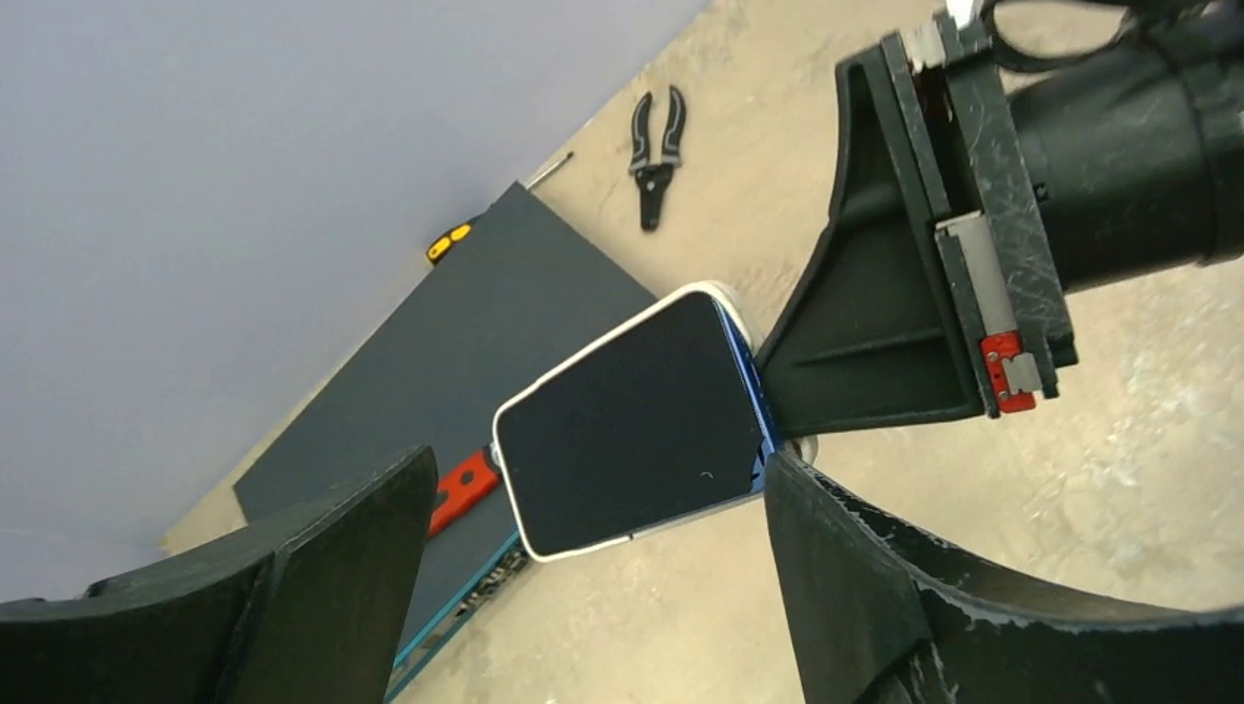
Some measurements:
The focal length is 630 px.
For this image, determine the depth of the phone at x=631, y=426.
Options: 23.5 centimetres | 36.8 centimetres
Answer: 23.5 centimetres
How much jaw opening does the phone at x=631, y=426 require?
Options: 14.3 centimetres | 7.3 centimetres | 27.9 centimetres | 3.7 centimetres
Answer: 7.3 centimetres
